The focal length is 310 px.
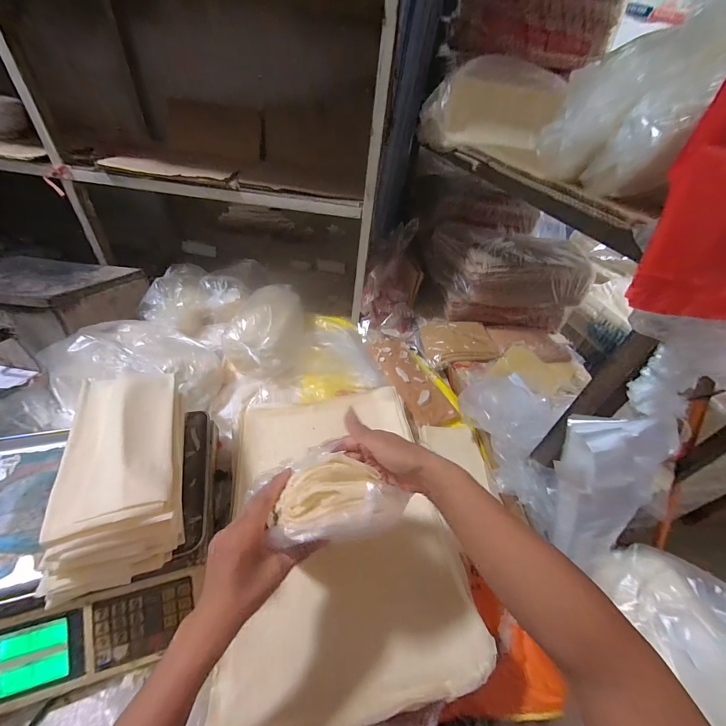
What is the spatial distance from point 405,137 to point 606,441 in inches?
43.80

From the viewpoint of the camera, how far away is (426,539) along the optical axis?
49.0cm

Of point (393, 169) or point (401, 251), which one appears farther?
point (393, 169)

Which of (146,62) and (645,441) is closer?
(645,441)

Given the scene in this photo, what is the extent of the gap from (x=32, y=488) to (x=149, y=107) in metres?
1.111

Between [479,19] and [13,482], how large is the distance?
4.384 feet

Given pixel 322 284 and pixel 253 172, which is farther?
pixel 322 284

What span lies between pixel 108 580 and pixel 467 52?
1.296 m

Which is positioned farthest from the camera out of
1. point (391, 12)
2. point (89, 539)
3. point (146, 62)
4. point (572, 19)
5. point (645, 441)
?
point (146, 62)

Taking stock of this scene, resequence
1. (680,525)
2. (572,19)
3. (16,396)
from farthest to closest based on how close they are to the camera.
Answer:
(680,525)
(572,19)
(16,396)

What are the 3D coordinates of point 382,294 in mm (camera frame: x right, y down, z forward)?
(61, -215, 973)

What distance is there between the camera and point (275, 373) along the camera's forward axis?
2.482 ft

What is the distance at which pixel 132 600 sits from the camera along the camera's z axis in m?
0.378

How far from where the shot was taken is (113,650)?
36.8cm

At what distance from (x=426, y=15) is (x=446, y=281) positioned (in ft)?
2.365

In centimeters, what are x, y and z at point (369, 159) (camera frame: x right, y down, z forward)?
(1.6, -45.5, 69.0)

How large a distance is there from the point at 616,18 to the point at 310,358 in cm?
112.8

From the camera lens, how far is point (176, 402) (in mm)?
484

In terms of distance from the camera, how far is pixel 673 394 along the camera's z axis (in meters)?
0.348

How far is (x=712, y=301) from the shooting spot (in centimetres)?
23.2

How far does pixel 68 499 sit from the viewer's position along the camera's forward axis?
0.328 meters

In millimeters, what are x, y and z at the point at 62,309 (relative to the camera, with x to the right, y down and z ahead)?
(-648, -115, 666)

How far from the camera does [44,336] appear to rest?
0.699 meters
